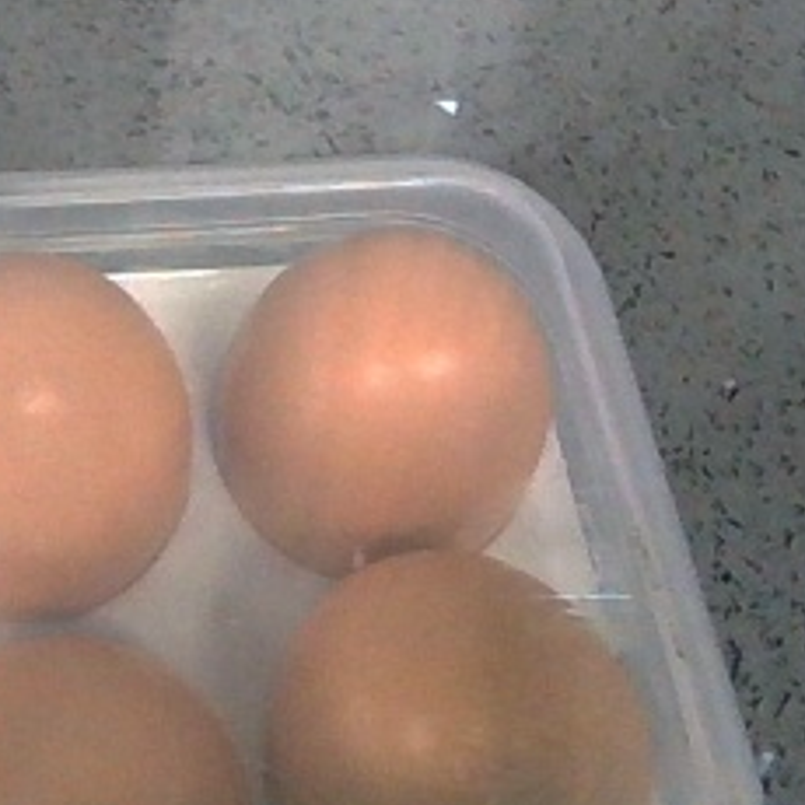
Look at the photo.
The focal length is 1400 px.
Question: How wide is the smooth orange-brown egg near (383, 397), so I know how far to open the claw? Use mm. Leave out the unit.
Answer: 38

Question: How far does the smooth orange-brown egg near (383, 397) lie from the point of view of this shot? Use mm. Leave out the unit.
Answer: 153

